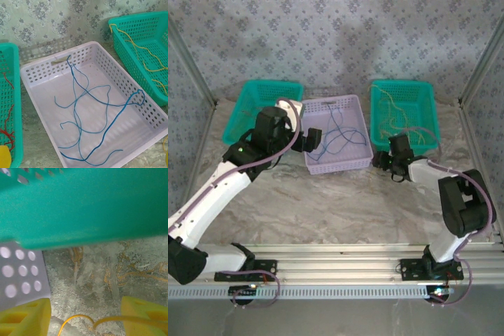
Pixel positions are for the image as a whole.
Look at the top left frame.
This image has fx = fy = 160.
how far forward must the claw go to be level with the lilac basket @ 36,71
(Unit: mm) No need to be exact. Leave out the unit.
356
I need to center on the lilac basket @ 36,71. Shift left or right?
left
